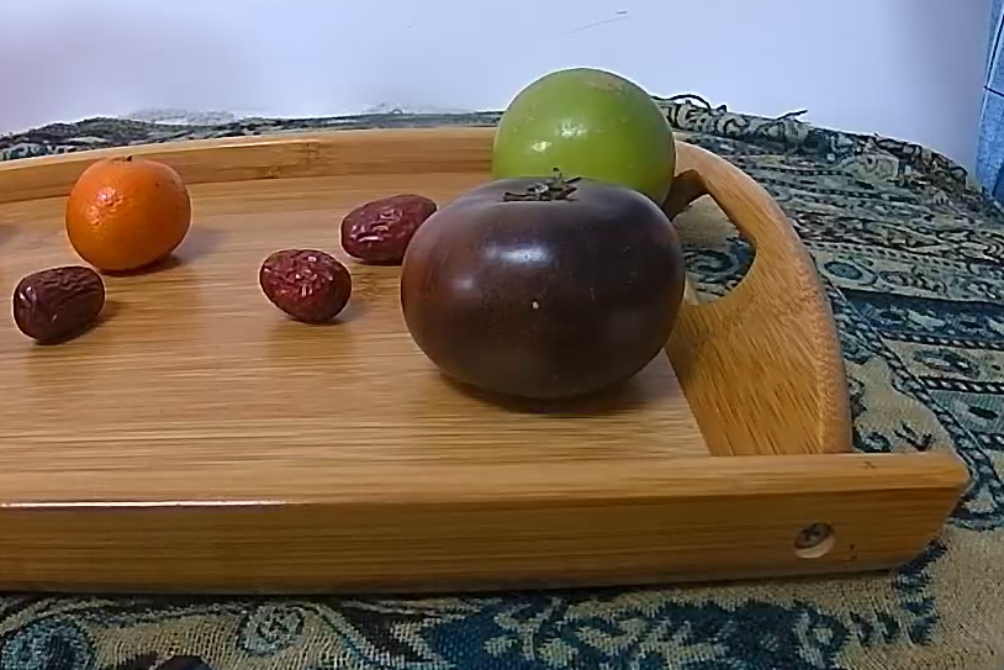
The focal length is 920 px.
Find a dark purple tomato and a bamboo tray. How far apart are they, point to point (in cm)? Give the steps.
Dark purple tomato: at (535, 290), depth ~ 18.9 cm
Bamboo tray: at (207, 441), depth ~ 20.0 cm
Difference across the image ~ 7.9 cm
Depth difference = 20.0 - 18.9 = 1.1 cm
Straight-line distance = sqrt(difference across the image**2 + depth difference**2) = sqrt(7.9**2 + 1.1**2) = 8.0 cm
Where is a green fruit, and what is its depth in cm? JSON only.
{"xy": [577, 122], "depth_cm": 26.2}
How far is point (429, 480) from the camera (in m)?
0.156
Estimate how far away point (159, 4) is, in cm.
59.0
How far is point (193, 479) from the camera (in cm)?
15.5
